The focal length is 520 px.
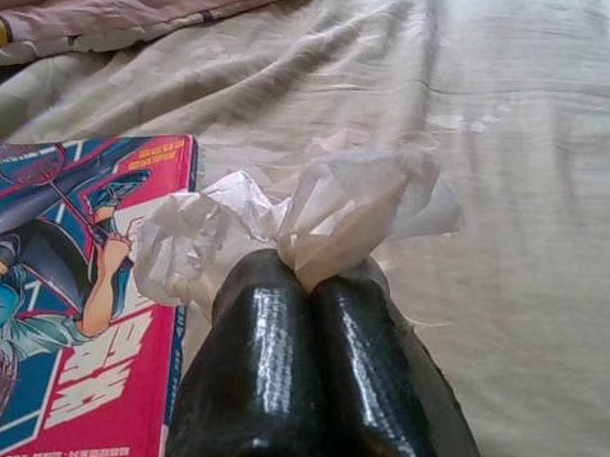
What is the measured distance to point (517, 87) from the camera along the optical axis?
1.355 ft

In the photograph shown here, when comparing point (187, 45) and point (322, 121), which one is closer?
point (322, 121)

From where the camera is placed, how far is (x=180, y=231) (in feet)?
0.39

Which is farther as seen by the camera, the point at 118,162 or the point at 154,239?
the point at 118,162

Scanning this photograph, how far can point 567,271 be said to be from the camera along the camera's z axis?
11.19 inches

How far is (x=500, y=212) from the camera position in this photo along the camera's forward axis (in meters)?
0.32

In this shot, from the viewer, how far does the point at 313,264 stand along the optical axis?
0.08 m

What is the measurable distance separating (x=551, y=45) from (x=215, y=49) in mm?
292

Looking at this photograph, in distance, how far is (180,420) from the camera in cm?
6.6

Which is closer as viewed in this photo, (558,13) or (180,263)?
(180,263)

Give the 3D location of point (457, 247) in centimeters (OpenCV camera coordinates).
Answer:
(8.6, 1.1, 29.4)

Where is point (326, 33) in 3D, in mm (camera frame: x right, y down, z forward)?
(18, -169, 454)

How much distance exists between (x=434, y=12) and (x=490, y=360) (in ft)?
1.20

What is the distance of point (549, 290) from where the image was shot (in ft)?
0.90

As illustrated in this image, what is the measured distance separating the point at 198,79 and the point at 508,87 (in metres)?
0.24

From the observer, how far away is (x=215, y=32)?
465mm

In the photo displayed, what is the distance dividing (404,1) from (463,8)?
0.184 feet
